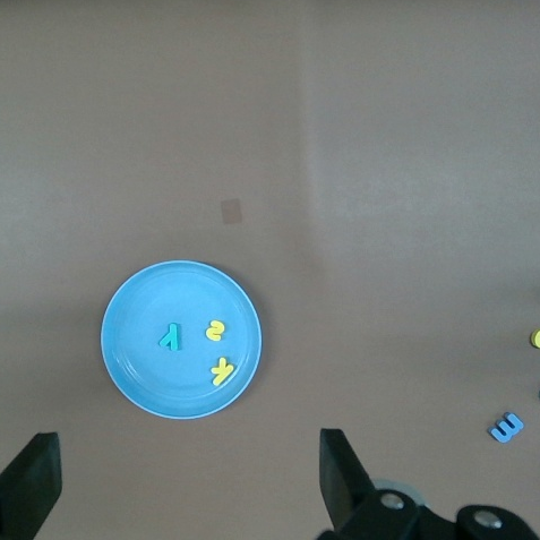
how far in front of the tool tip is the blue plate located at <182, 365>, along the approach 39.0 centimeters
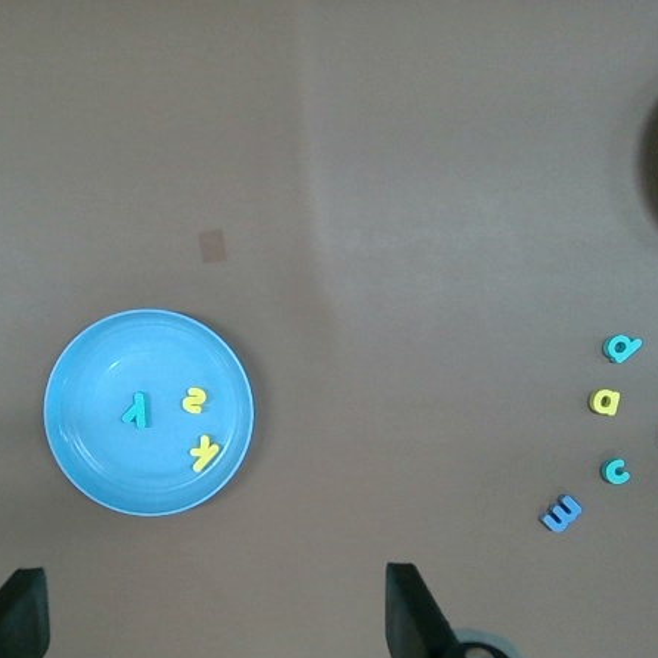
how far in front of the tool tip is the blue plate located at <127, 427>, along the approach 39.3 centimeters
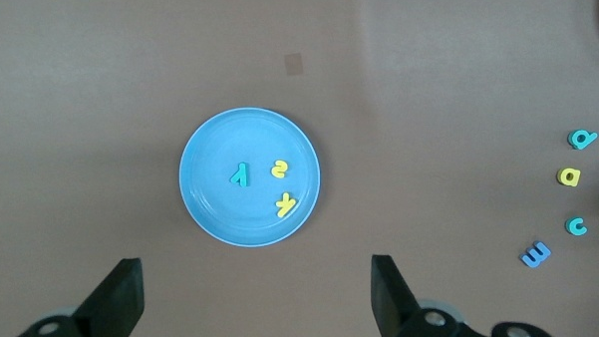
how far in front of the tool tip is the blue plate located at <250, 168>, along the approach 39.1 centimeters
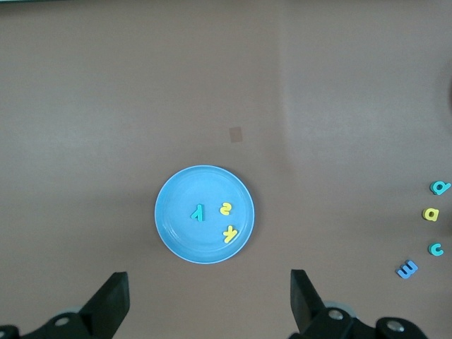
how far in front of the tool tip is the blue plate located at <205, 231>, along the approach 39.0 centimeters
